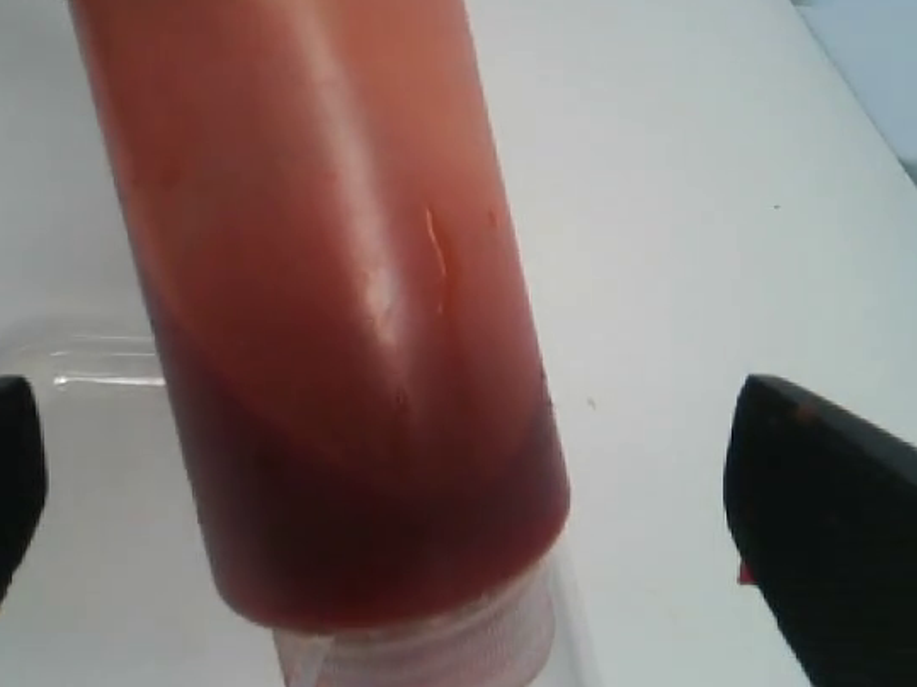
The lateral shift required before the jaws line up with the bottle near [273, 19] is 1.6 cm to the left.
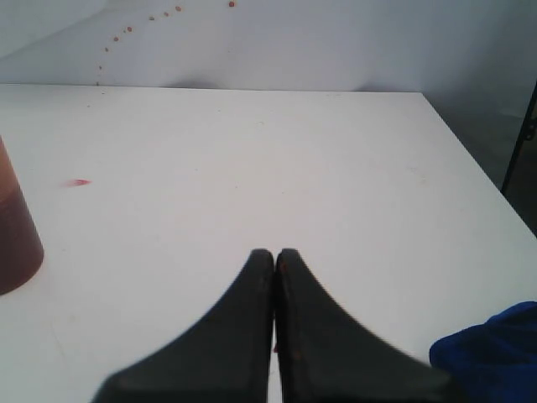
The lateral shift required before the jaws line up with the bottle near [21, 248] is 20.6 cm to the left.
